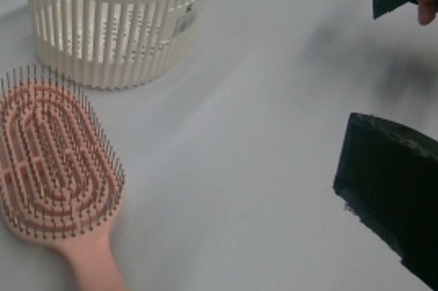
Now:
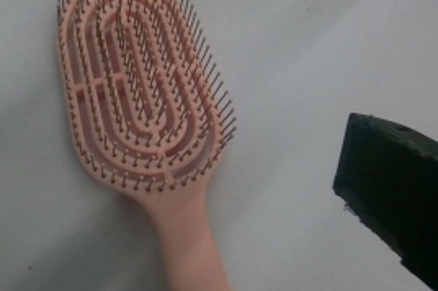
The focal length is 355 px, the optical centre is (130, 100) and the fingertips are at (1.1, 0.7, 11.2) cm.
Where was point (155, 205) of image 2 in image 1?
[70, 247]
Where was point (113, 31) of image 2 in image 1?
[32, 126]
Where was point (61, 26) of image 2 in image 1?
out of view
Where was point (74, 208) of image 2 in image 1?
[5, 269]
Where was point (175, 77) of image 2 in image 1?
[81, 155]
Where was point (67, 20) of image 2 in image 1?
out of view
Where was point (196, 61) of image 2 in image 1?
[97, 142]
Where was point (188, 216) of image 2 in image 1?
[96, 252]
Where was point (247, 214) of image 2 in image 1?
[147, 252]
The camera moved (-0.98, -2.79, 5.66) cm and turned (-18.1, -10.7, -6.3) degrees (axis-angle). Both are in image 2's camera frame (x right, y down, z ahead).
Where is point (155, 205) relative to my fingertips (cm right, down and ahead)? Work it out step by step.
Same point in image 1: (70, 247)
Lens distortion: small
With the camera's turn undone = (70, 247) rotated by (18.1, 10.7, 6.3) degrees = (131, 123)
Parallax in y = 123 − 205 = -82 px
Pixels from centre = 123 − 100 = 23 px
Depth = (focal length × move down − pixels from centre × move ahead) / parallax = (355 × (-2.79) − 23 × 5.66) / (-82) = (-990.45 − 130.18) / (-82) = -1120.63 / (-82) = 13.7 cm
Right of the camera = (x − centre x) × depth / focal length = (155 − 130) × 13.7 / 355 = 1.0 cm
Down from the camera = (y − centre y) × depth / focal length = (205 − 100) × 13.7 / 355 = 4.1 cm
From the fingertips = (right, down, depth) − fingertips = (1.0, 4.1, 13.7) − (1.1, 0.7, 11.2) = (-0.1, 3.4, 2.5) cm
Is that point where the fingertips would close? no
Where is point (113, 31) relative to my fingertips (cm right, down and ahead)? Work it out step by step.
Same point in image 1: (32, 126)
Lens distortion: small
With the camera's turn undone = (32, 126) rotated by (18.1, 10.7, 6.3) degrees = (103, 6)
Parallax in y = 6 − 31 = -25 px
Pixels from centre = 6 − 100 = -94 px
Depth = (focal length × move down − pixels from centre × move ahead) / parallax = (355 × (-2.79) − (-94) × 5.66) / (-25) = (-990.45 − (-532.04)) / (-25) = -458.41 / (-25) = 18.3 cm
Right of the camera = (x − centre x) × depth / focal length = (113 − 130) × 18.3 / 355 = -0.9 cm
Down from the camera = (y − centre y) × depth / focal length = (31 − 100) × 18.3 / 355 = -3.6 cm
From the fingertips = (right, down, depth) − fingertips = (-0.9, -3.6, 18.3) − (1.1, 0.7, 11.2) = (-2.0, -4.3, 7.1) cm
Is that point where the fingertips would close? no
